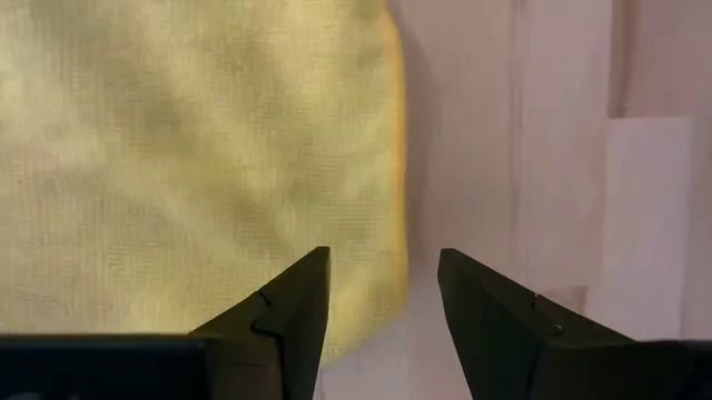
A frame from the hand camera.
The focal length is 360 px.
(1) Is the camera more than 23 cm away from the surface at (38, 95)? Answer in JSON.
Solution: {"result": false}
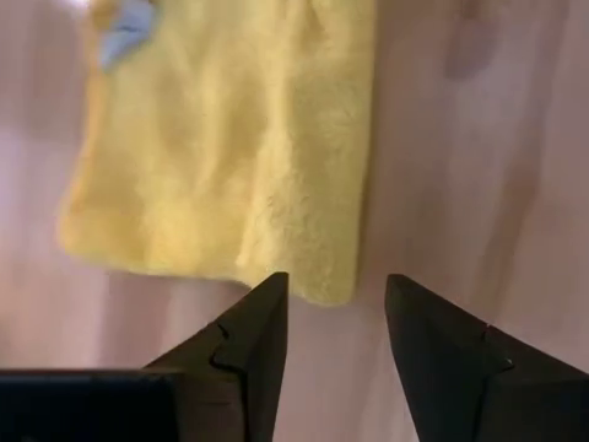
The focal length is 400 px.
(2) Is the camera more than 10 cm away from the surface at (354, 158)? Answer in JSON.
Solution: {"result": true}
